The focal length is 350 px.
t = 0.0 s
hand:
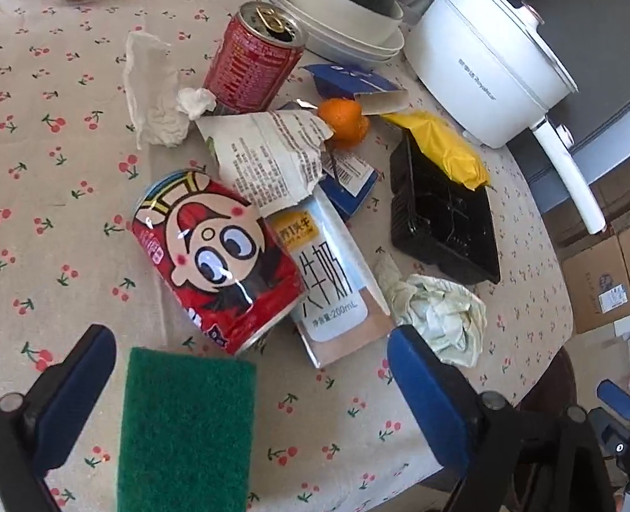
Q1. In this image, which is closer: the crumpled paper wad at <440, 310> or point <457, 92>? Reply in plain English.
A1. The crumpled paper wad at <440, 310> sits closer.

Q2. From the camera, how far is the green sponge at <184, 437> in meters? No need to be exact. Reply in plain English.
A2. 0.13 metres from the camera.

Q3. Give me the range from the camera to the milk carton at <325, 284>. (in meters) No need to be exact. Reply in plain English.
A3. Estimated at 0.18 metres.

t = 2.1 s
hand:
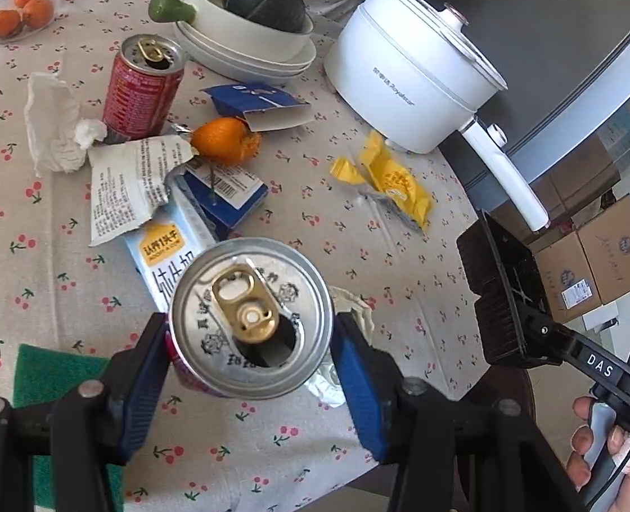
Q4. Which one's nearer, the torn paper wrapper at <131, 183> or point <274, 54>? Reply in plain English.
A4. The torn paper wrapper at <131, 183> is in front.

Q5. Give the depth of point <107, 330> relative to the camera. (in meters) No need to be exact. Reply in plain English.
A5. Looks like 0.18 metres.

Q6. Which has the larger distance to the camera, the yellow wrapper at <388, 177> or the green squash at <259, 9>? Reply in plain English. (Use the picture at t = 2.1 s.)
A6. The yellow wrapper, it's more distant.

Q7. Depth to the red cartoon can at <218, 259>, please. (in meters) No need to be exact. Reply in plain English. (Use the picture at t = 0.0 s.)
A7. 0.14 metres, roughly.

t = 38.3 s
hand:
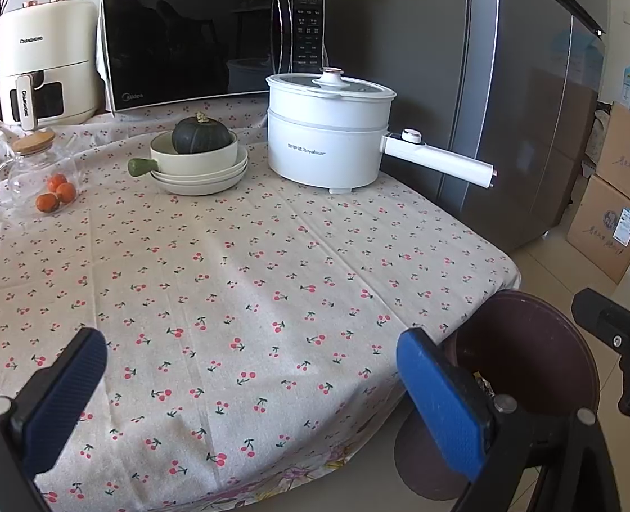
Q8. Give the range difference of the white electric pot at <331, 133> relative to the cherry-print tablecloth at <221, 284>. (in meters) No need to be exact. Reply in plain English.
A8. by 0.13 metres

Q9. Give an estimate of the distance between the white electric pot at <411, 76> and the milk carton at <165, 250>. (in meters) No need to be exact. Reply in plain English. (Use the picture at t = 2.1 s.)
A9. Approximately 0.35 metres.

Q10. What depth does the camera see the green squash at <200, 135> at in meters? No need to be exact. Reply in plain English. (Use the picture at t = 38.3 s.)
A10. It's about 0.51 metres away.

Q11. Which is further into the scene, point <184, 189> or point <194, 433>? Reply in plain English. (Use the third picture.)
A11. Point <184, 189> is farther.

